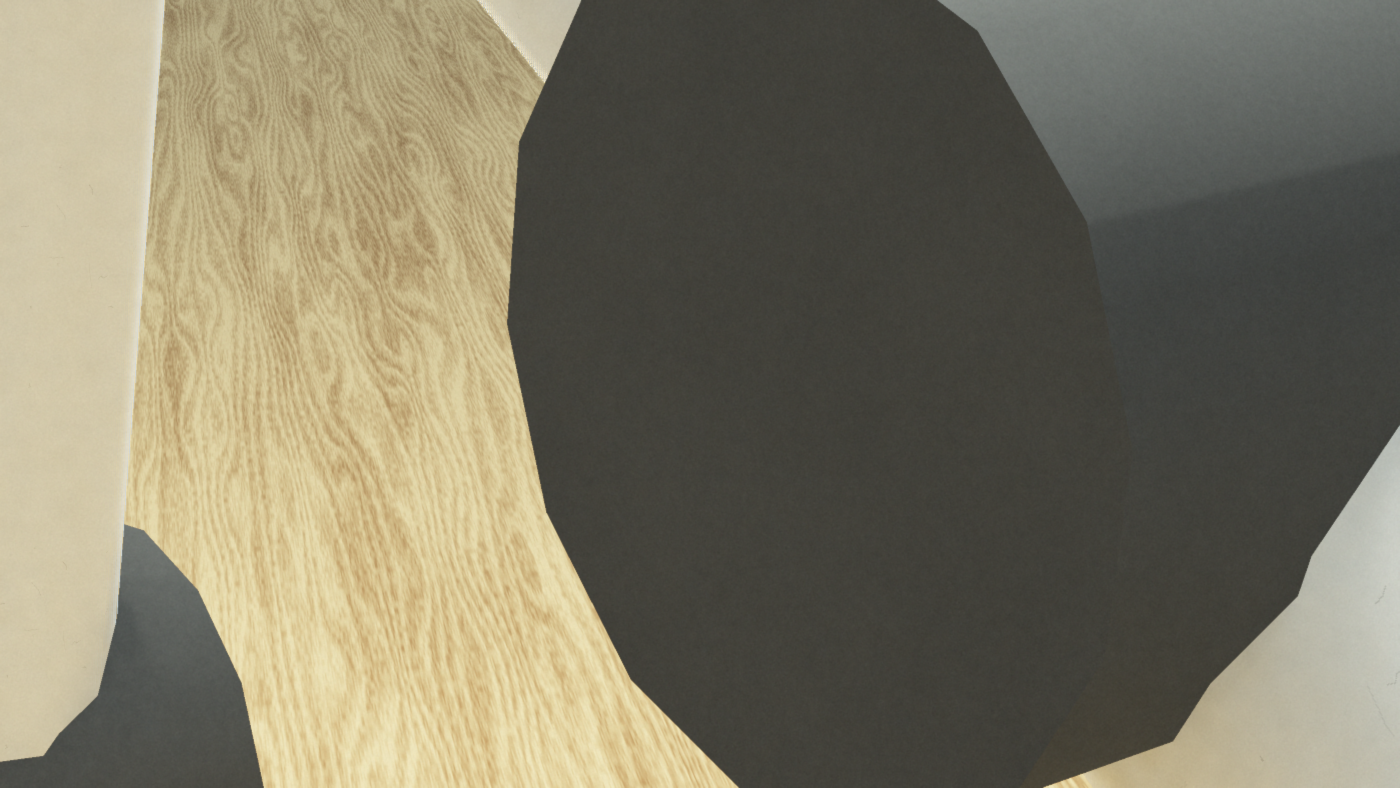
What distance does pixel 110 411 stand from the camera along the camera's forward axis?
2.204ft

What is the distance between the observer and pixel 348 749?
3.923 ft

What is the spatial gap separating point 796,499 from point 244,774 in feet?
1.204

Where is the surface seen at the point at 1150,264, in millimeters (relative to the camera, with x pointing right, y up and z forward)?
(39, 11, 333)

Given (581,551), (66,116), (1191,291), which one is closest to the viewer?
(1191,291)

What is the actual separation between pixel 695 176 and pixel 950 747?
6.1 centimetres

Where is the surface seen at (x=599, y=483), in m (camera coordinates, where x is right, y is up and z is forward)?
(-0.010, -0.009, 0.392)

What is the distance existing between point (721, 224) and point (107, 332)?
1.026 ft

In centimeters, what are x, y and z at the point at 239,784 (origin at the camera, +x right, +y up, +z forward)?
(-8.7, -7.4, 71.5)

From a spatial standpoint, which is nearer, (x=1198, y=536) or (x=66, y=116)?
(x=1198, y=536)

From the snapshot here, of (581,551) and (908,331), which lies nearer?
(908,331)

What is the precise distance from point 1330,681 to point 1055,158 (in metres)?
0.059

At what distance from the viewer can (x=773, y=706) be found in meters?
0.376

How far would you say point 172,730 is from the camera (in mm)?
707

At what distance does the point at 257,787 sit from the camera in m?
0.717

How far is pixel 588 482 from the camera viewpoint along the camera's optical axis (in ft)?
1.289

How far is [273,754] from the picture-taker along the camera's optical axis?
1195 mm

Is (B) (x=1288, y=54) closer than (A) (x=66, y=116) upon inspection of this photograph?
Yes

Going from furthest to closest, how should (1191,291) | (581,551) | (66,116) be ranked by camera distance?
(66,116) > (581,551) > (1191,291)

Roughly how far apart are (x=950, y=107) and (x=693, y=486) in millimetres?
58

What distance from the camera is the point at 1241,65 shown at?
0.349m

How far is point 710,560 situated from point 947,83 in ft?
0.209

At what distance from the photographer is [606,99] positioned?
0.378m
